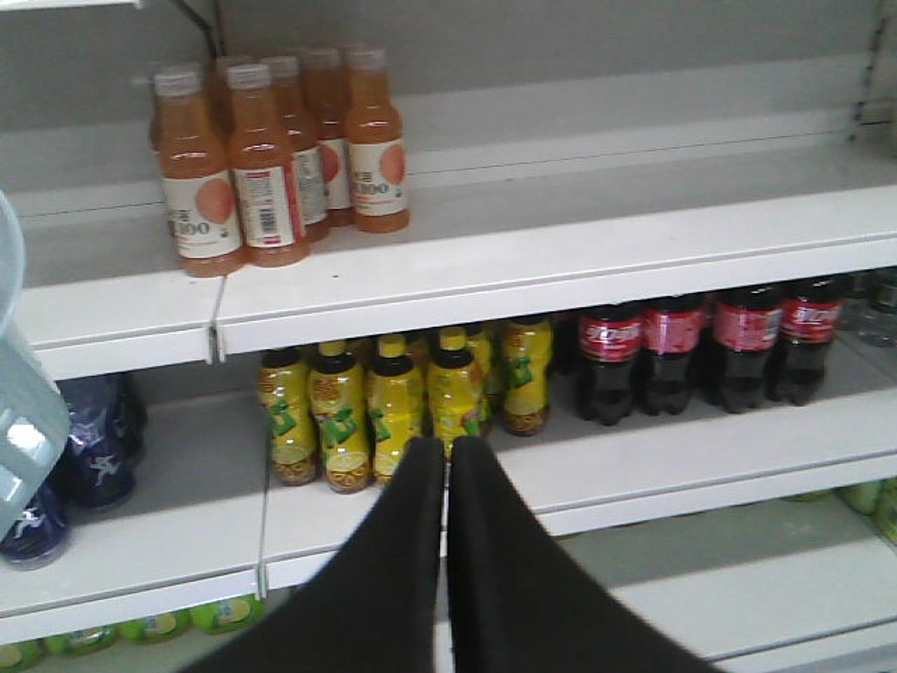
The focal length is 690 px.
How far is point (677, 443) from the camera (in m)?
0.91
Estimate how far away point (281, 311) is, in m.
0.64
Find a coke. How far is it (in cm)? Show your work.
Location: (810, 307)
Opposite edges: (780, 332), (829, 344)
Apparent span = √((829 − 780)² + (344 − 332)²) = 50 px
Actual span ≈ 6.6 cm
Distance = focal length × actual span / apparent span = 690 × 6.6 / 50 = 91.1 cm
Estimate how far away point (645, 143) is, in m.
0.99
